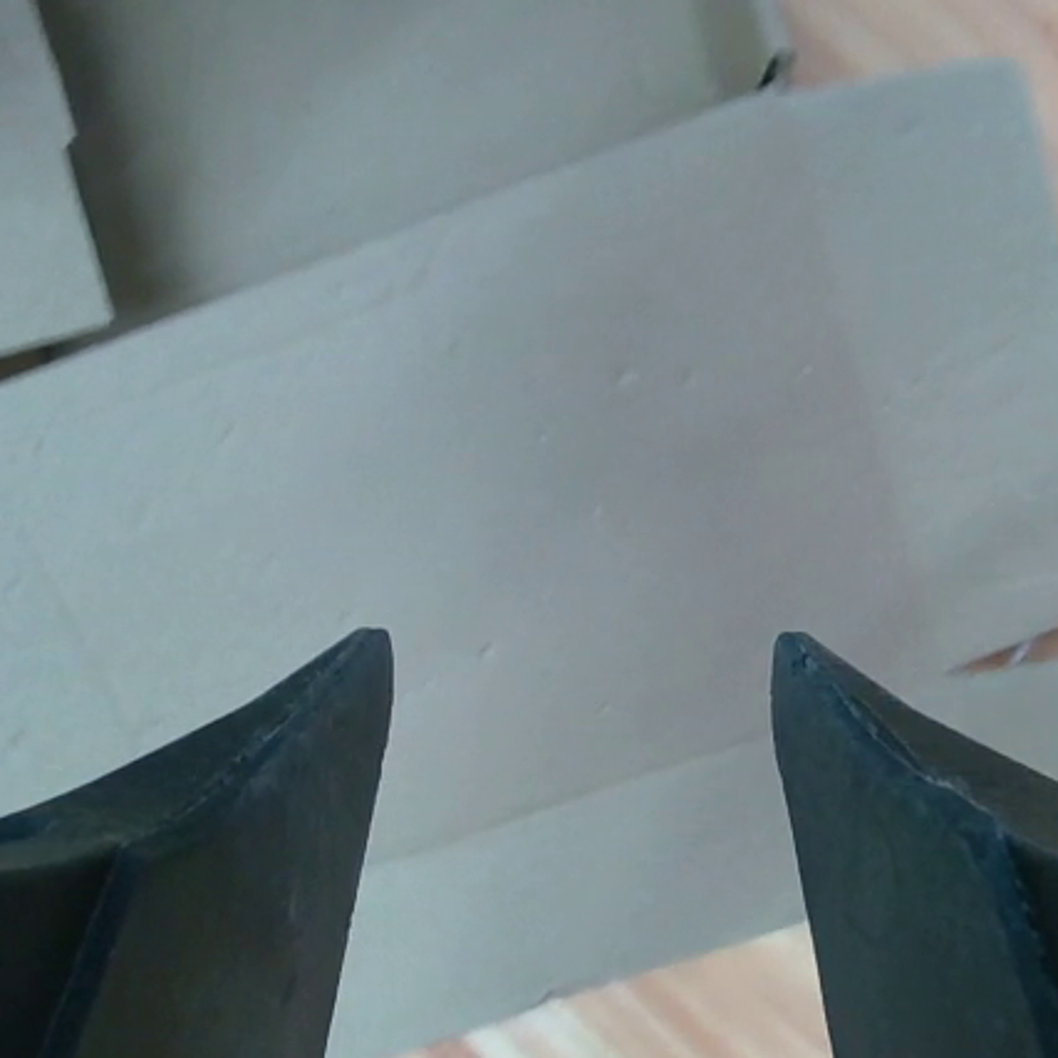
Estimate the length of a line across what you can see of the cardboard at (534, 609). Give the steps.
Physical size ≈ 23.8 cm
Edge pixels: (391, 238), (669, 959)
Size in pixels = √((669 − 391)² + (959 − 238)²) = 773 px
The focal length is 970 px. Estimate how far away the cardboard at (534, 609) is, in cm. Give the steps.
Depth = focal length × physical size ÷ size in pixels = 970 × 23.8 ÷ 773 = 29.9 cm
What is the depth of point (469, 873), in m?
0.316
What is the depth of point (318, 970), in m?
0.112
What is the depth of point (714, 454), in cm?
27.7
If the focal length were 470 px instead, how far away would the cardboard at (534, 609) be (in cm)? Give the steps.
Depth = focal length × physical size ÷ size in pixels = 470 × 23.8 ÷ 773 = 14.5 cm
